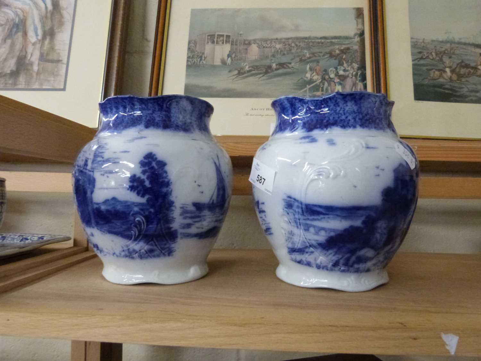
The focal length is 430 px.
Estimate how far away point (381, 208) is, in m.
0.489
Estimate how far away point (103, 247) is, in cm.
53.5
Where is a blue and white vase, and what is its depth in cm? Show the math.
Pixel: (336, 189)
Edge pixels: (334, 287), (339, 93)
Apparent size = √((339 - 334)² + (287 - 93)²) = 194 px
True size ≈ 23.0 cm
Distance = focal length × true size / apparent size = 430 × 23.0 / 194 = 51.0 cm
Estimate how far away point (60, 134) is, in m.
0.579
